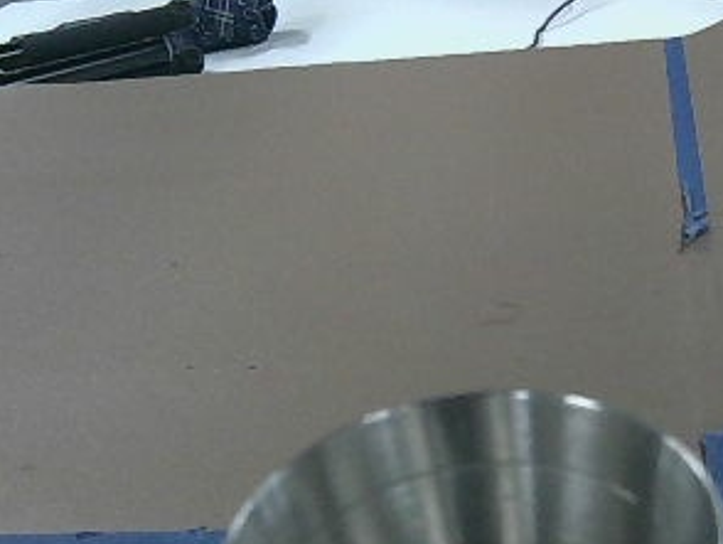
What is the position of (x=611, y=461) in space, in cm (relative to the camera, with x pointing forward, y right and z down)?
(12.1, 2.7, 2.0)

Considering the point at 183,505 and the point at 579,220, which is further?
the point at 579,220

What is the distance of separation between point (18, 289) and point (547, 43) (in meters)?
0.64

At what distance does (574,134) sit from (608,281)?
0.14 m

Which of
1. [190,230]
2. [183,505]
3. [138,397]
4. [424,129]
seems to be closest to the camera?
[183,505]

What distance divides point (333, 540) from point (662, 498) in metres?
0.04

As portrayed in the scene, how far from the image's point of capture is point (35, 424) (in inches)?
14.47

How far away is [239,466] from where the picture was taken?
32.8 centimetres

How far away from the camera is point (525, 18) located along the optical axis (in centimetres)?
106.3

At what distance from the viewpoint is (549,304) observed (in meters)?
0.38

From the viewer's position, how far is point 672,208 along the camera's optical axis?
0.43m

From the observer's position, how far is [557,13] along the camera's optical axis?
1.04 m

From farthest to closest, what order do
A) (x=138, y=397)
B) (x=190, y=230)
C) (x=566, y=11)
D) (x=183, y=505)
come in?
(x=566, y=11), (x=190, y=230), (x=138, y=397), (x=183, y=505)

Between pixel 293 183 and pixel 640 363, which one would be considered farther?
pixel 293 183

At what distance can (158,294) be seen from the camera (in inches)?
17.14

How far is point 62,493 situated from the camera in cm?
33.3

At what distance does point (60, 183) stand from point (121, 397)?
0.21 metres

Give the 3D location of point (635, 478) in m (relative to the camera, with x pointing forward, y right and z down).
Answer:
(0.118, 0.029, 0.022)

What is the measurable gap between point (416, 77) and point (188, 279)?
22.5 centimetres

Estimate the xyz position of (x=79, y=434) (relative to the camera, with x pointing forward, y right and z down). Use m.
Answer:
(0.359, -0.084, 0.049)

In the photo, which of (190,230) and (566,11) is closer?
(190,230)

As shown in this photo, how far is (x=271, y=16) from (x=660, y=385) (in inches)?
33.82

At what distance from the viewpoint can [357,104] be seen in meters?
0.59
